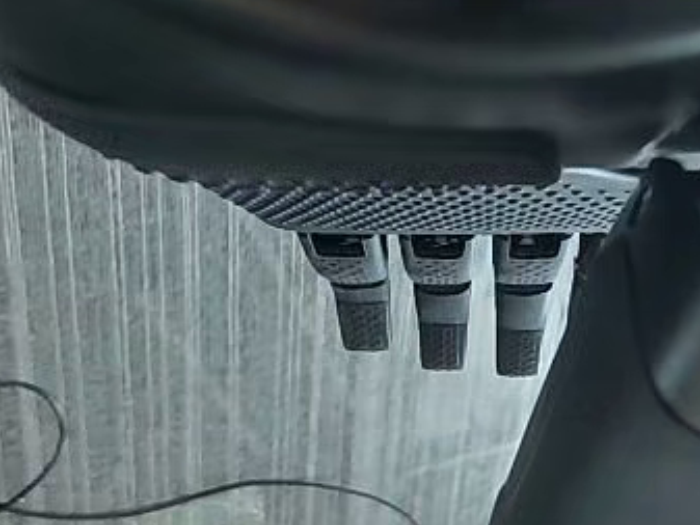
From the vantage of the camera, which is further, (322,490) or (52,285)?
(322,490)

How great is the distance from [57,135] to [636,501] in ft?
2.048

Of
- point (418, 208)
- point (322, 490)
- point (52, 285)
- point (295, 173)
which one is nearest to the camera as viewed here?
point (295, 173)

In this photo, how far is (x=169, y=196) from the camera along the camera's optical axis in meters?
0.666

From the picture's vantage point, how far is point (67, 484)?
2.192 feet

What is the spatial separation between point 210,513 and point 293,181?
0.761m

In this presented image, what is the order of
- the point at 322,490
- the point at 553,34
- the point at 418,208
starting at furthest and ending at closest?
the point at 322,490
the point at 418,208
the point at 553,34

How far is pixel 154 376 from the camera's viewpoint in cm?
69.4

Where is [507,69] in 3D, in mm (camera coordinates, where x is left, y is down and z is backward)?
(-12, -15, -50)

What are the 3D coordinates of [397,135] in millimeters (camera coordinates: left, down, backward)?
(-4, -11, -58)

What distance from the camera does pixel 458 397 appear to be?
935 mm

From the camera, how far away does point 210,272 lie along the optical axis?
0.702m

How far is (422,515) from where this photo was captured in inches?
37.46

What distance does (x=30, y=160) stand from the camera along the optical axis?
1.973ft

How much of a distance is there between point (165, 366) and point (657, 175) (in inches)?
27.02

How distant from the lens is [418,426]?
0.903 meters

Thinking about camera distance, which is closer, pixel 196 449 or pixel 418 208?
pixel 418 208

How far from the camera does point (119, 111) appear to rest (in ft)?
0.209

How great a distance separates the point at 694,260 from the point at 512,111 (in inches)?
0.81

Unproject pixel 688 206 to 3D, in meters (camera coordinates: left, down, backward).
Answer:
(-0.031, -0.005, -0.054)

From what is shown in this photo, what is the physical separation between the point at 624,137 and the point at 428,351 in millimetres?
139

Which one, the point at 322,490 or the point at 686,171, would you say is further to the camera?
the point at 322,490

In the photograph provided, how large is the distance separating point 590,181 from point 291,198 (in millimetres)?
41
